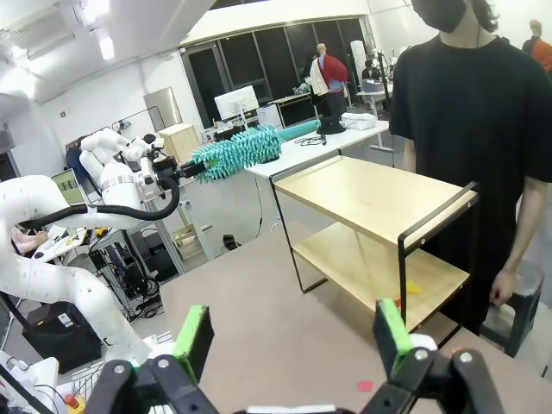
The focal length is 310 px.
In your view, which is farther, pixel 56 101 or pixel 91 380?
pixel 56 101

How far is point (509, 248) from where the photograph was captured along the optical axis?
0.670 m

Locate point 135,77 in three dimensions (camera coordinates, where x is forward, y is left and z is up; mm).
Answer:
(5307, 2713, 2711)

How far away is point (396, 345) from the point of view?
0.104m

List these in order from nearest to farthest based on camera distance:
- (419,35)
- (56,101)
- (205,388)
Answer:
(205,388)
(56,101)
(419,35)

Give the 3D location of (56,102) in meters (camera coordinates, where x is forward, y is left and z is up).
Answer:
(4.553, 4.064, 2.108)

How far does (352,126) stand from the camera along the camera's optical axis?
2291 mm

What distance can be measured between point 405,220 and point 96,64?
554.3 centimetres

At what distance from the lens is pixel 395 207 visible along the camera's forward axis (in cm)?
48.3

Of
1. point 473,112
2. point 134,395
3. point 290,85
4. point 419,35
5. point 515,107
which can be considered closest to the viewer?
point 134,395

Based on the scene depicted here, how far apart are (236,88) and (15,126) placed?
15.074 feet

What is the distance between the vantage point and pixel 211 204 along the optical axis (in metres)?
3.876

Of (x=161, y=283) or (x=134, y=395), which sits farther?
(x=161, y=283)

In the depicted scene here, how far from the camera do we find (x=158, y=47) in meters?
4.986

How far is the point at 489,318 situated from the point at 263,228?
6.956 feet

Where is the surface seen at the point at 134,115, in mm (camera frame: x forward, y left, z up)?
(5482, 2738, 1956)

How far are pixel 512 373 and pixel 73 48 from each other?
4701mm

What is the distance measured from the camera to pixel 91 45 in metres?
3.268

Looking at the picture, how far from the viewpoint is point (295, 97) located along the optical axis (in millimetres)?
6645

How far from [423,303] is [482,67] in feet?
1.694

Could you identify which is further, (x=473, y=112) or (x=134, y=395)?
(x=473, y=112)

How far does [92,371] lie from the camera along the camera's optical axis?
2.995ft

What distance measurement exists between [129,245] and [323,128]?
1.734m
